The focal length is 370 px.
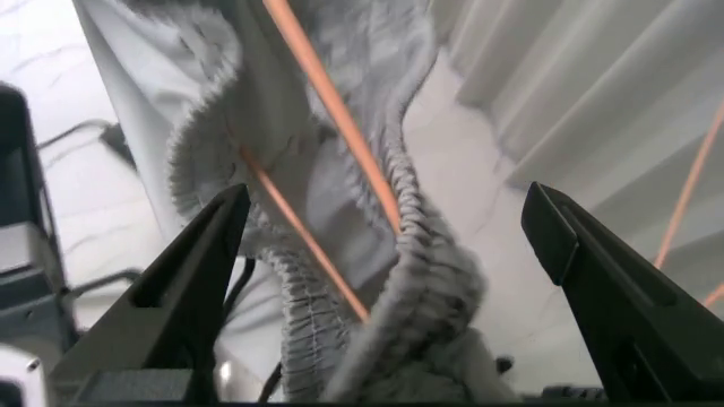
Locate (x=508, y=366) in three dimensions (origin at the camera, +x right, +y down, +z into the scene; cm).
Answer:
(43.6, 47.8, 105.6)

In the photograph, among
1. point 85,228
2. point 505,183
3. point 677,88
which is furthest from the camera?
point 505,183

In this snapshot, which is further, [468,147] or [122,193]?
[468,147]

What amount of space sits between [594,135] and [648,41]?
0.28 metres

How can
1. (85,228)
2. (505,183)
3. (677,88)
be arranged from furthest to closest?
(505,183) > (85,228) > (677,88)

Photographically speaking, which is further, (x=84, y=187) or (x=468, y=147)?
(x=468, y=147)

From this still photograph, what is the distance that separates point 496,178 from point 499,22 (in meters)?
0.54

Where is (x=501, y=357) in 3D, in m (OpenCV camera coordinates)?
(0.429, 0.465, 1.089)

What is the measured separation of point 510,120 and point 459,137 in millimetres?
195

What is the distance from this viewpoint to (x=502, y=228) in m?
1.30

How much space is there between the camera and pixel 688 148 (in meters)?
0.85

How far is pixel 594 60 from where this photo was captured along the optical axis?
102.0 cm

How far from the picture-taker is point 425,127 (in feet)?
4.77

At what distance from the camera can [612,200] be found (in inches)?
41.87

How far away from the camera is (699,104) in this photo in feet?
2.70

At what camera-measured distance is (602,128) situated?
105.8cm

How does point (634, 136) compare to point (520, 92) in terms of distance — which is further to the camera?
point (520, 92)

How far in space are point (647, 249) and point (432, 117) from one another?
84.3 cm

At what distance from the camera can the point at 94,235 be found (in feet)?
3.56

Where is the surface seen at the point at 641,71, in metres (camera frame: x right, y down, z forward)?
(0.709, -0.326, 0.906)

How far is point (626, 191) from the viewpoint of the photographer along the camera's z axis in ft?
3.34

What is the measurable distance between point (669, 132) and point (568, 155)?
0.29 m

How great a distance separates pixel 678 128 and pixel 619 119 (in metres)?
0.15
